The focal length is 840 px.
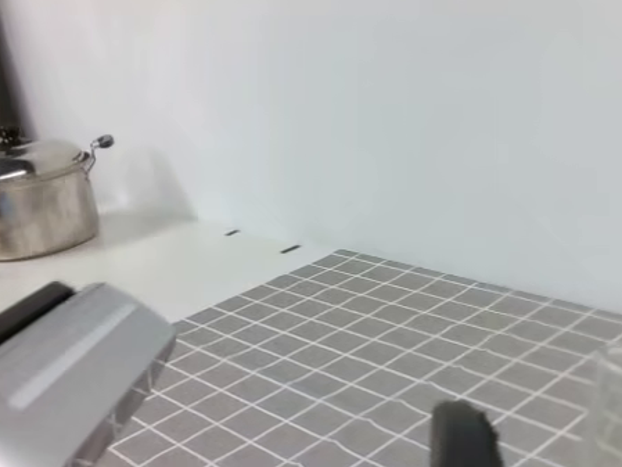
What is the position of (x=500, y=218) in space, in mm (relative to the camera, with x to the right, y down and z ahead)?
(201, -16, 893)

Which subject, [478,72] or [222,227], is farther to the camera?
[222,227]

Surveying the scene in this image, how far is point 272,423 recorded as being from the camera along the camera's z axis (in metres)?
0.69

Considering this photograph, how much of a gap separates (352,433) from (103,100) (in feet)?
3.13

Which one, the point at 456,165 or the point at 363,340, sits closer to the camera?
the point at 363,340

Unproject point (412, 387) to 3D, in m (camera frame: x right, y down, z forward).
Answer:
(0.088, 0.134, 0.726)

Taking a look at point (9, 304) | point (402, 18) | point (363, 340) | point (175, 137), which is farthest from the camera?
point (175, 137)

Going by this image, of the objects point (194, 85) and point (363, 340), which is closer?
point (363, 340)

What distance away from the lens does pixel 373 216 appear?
41.05 inches

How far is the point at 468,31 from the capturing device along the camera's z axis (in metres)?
0.85

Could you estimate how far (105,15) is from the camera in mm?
1357

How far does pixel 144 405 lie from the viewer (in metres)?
0.75

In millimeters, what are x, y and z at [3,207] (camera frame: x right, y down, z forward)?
(-436, -37, 1209)

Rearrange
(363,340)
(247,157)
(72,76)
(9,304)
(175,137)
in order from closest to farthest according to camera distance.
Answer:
(363,340), (9,304), (247,157), (175,137), (72,76)

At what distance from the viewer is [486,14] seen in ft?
2.74

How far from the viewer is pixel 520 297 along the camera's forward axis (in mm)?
887

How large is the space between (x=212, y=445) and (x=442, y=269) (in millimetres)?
409

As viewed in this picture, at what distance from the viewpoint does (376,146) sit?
1000 mm

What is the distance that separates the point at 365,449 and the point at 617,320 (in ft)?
1.02

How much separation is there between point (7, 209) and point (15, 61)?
54.1 cm

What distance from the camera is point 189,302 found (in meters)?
0.98

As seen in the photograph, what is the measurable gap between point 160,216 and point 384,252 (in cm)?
46.3

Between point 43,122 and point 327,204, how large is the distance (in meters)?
0.79
